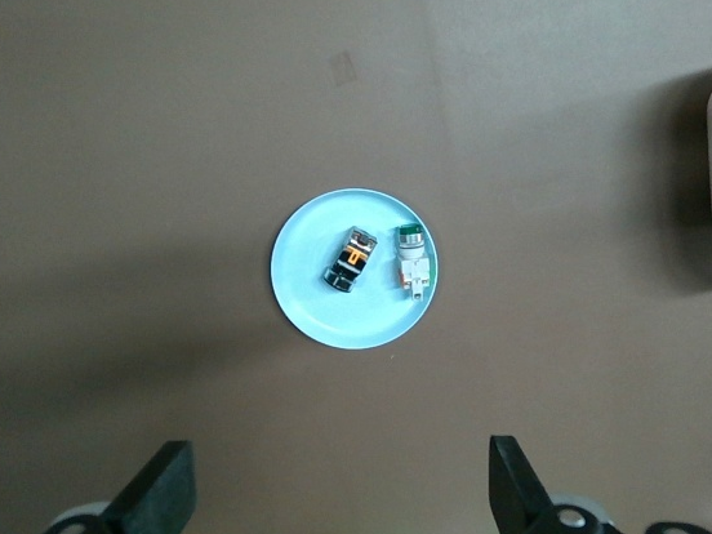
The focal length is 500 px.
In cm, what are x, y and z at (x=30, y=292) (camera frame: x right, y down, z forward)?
(-36.9, 2.8, 57.9)

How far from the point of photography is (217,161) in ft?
1.787

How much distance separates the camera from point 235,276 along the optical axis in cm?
57.7

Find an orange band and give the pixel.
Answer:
[351,259]

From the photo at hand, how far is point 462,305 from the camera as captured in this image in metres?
0.588

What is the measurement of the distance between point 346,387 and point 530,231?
0.944 feet

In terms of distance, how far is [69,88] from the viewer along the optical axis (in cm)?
52.5

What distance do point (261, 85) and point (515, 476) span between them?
490 mm

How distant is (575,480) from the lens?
0.650m

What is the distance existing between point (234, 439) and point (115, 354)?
0.175 metres

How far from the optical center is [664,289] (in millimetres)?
585

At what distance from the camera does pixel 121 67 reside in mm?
520

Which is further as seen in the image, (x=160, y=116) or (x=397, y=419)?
(x=397, y=419)

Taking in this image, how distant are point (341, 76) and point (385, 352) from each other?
31.8 centimetres

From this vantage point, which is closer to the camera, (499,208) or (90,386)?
(499,208)

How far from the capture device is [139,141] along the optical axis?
538 mm

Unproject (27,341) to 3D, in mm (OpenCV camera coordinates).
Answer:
(-381, 86, 594)

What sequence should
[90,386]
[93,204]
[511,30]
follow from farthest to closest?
[90,386], [93,204], [511,30]
